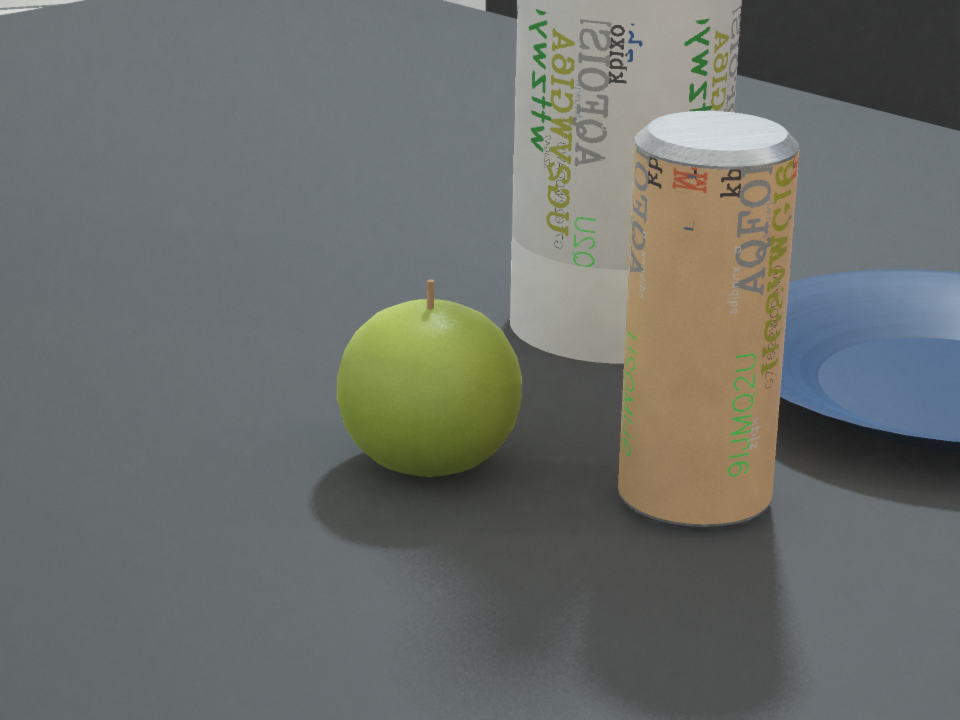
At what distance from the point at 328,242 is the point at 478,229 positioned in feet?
0.238

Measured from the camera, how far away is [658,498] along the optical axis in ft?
2.371

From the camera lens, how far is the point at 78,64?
50.20 inches

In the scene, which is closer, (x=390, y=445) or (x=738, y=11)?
(x=390, y=445)

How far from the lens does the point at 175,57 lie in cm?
129.4

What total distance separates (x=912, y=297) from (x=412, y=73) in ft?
1.489

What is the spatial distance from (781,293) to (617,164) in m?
0.146

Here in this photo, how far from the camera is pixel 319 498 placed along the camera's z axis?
745mm

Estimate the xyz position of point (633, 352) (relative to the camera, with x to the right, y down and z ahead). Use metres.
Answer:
(0.051, -0.002, 0.715)

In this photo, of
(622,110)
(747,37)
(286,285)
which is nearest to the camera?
(622,110)

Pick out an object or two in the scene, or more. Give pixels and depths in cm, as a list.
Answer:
- can (706,317): 69.3 cm

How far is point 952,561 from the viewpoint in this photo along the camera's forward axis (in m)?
0.711

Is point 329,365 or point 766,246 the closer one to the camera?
point 766,246

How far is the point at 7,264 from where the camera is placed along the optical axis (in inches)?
37.64

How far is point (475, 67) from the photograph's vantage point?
50.62 inches

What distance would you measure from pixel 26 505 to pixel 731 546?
0.240 m

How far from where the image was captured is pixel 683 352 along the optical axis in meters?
0.700

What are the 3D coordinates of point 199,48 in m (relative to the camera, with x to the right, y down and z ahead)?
(-0.171, -0.190, 1.315)
